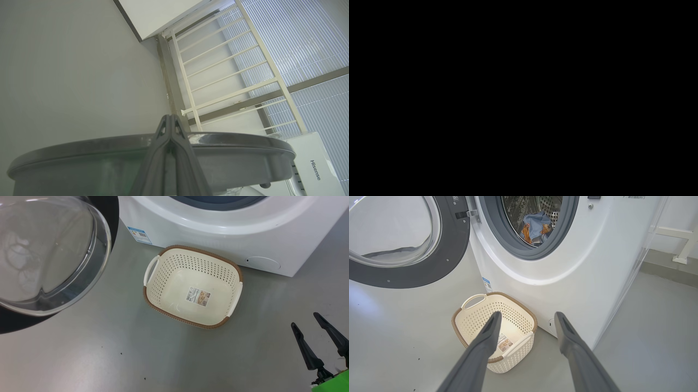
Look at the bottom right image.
Can you tell how far the basket at (x=472, y=318) is from the camera?
(a) 21.1 inches (b) 44.7 inches (c) 9.9 inches
Answer: (a)
I'm trying to figure out how much farther back the spot at pixel (x=670, y=344) is than the washing machine at (x=580, y=264). Any idea?
(a) 11.0 inches (b) 7.0 inches (c) 4.4 inches (d) 17.4 inches
Answer: (b)
Looking at this photo, what's the depth of the spot at pixel (x=575, y=206)?
(a) 5.3 inches (b) 9.5 inches (c) 17.0 inches
Answer: (b)
I need the actual distance from the washing machine at (x=580, y=264) to the basket at (x=472, y=318), not the on-screen one.
(a) 8.0 inches (b) 5.4 inches (c) 17.4 inches (d) 11.8 inches
Answer: (c)
Is the spot at pixel (x=609, y=312) further away from the camera than the spot at pixel (x=402, y=222)?
(a) No (b) Yes
Answer: (a)
